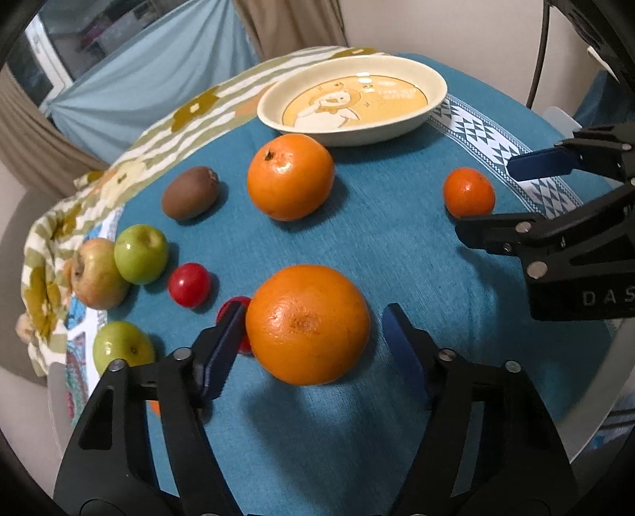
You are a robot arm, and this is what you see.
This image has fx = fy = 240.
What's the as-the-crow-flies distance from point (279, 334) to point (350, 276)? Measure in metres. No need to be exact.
approx 0.07 metres
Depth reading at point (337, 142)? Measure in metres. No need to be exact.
Estimated at 0.18 metres.
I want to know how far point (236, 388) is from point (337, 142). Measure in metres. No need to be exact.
It's about 0.19 metres.
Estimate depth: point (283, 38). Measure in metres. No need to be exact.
Approximately 1.01 metres.
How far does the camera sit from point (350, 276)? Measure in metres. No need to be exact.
0.14 metres, roughly.
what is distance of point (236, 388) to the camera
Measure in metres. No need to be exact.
It's about 0.12 metres away.
